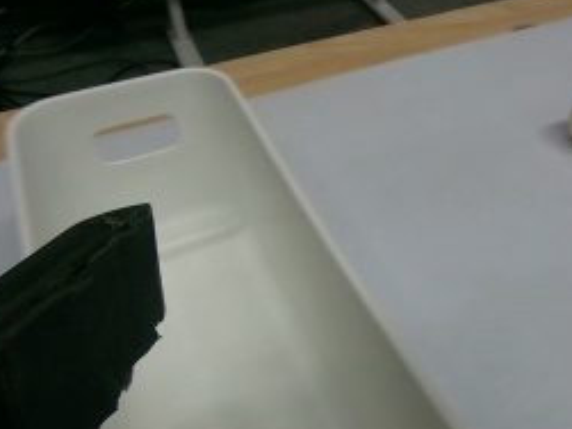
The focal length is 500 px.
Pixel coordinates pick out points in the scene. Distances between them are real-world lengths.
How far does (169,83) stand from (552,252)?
235mm

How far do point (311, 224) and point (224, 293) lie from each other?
110 mm

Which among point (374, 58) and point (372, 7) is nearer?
point (374, 58)

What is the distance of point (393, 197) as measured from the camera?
317mm

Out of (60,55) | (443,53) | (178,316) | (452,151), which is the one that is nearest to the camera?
(178,316)

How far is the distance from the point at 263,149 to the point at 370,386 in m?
0.107

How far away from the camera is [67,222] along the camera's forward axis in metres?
0.268

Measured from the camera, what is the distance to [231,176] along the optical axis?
0.957 feet

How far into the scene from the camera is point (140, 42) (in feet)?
5.903

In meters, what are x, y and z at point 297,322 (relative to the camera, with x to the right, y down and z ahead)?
(0.007, 0.055, 0.253)

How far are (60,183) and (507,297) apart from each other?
239 millimetres

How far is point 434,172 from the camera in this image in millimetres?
332

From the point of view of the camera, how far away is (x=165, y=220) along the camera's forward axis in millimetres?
302

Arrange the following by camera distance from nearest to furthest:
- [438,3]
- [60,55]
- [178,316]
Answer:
[178,316]
[60,55]
[438,3]

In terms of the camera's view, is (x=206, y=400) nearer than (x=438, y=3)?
Yes

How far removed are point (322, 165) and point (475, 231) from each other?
4.45 inches

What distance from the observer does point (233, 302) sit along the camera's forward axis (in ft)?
0.893

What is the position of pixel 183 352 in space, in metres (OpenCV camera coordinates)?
(-0.049, 0.068, 0.254)

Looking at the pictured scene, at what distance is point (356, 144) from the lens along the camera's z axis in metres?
0.357

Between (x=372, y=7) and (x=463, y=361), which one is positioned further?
(x=372, y=7)

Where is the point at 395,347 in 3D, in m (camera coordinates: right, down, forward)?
(0.033, 0.040, 0.144)

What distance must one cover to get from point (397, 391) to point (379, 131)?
0.803 ft

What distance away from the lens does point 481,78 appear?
16.13 inches
